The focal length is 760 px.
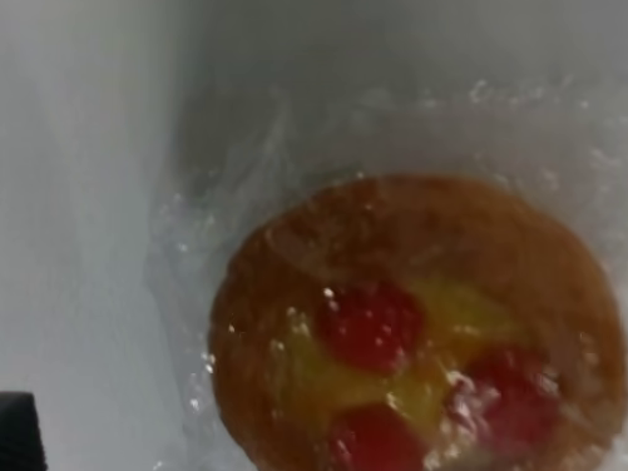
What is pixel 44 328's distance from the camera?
0.167m

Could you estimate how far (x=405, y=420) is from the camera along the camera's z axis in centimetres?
12.5

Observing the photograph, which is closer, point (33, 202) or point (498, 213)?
point (498, 213)

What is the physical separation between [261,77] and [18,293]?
0.072 meters

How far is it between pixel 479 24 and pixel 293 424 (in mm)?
74

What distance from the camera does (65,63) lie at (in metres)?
0.139

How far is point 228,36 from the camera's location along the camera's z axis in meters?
0.133

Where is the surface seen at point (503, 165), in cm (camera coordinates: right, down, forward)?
(3.4, -1.2, 13.5)

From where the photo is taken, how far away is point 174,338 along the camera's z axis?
16.3cm

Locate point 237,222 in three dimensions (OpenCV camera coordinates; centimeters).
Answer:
(-1.5, -0.3, 14.8)

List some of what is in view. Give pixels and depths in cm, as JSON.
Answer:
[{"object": "tart", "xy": [423, 358], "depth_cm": 12.1}]

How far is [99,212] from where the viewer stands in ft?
0.499

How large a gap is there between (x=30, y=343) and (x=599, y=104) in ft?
0.412

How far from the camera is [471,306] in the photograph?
0.118 m

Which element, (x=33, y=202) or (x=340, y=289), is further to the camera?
(x=33, y=202)

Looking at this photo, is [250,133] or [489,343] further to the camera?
[250,133]

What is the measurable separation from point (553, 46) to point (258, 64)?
0.163ft

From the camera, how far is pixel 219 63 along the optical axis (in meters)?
0.135
